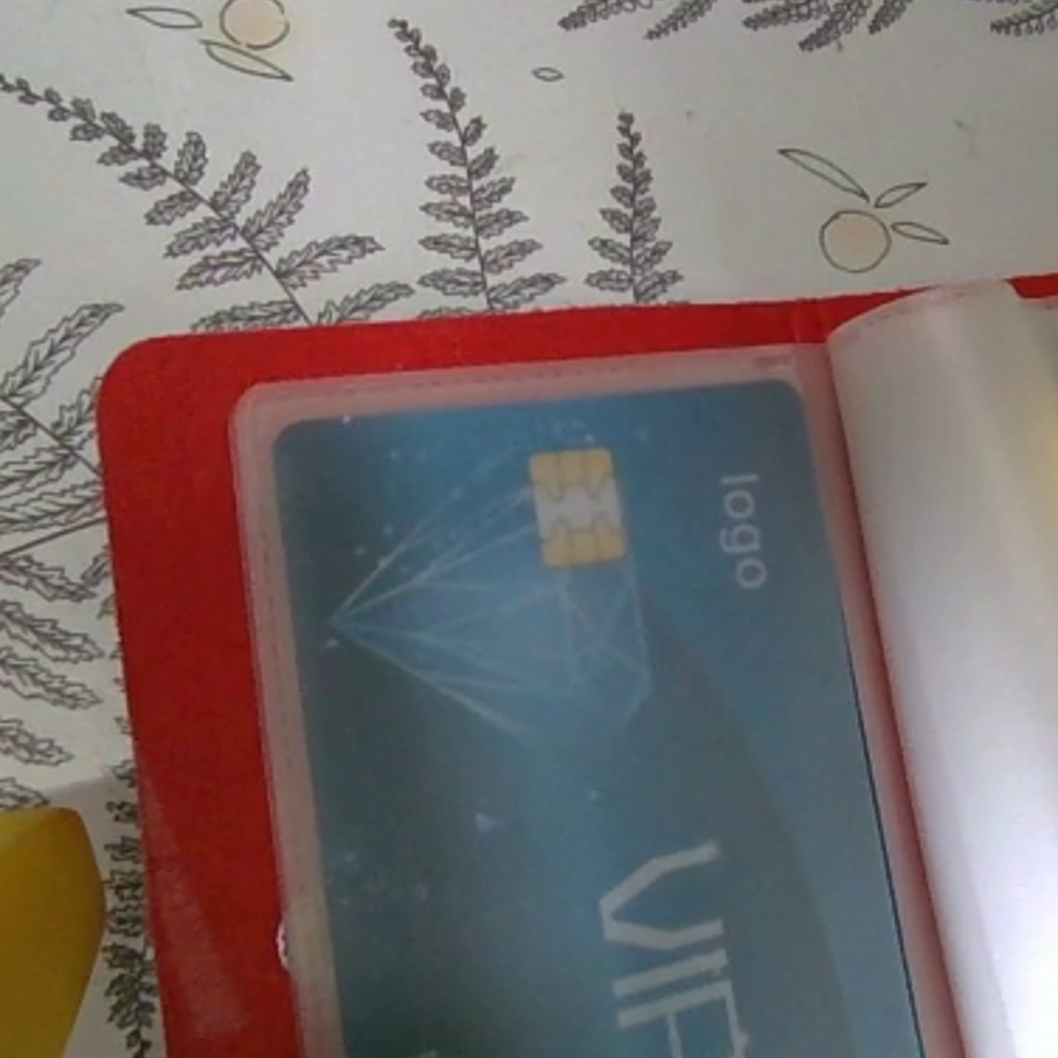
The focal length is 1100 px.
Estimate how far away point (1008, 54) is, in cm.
13.7
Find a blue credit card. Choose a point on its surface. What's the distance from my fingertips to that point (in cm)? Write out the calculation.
Where the fingertips would meet: pixel (641, 853), depth ≈ 9.4 cm
Blue credit card: pixel (606, 887), depth ≈ 10.0 cm
Ahead = object depth − fingertip depth = 10.0 − 9.4 = 0.6 cm
Right of the fingertips ≈ -0.3 cm
Down from the fingertips ≈ 0.5 cm
Total distance = √(ahead² + right² + down²) = √(0.6² + (-0.3)² + 0.5²) = 0.8 cm
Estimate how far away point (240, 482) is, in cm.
10.0
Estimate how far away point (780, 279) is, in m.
0.127
